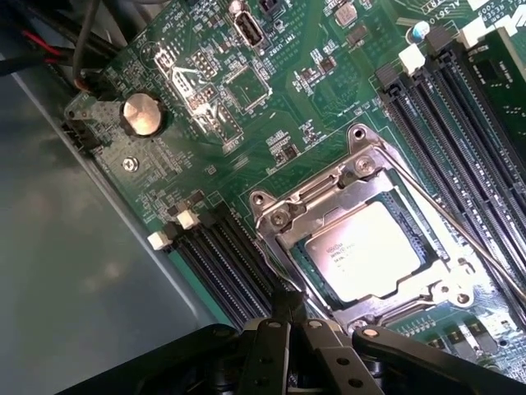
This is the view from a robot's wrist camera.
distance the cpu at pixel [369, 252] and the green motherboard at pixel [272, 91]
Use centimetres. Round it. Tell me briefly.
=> About 9 centimeters apart.
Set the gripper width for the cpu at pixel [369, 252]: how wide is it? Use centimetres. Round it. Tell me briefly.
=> 4 centimeters
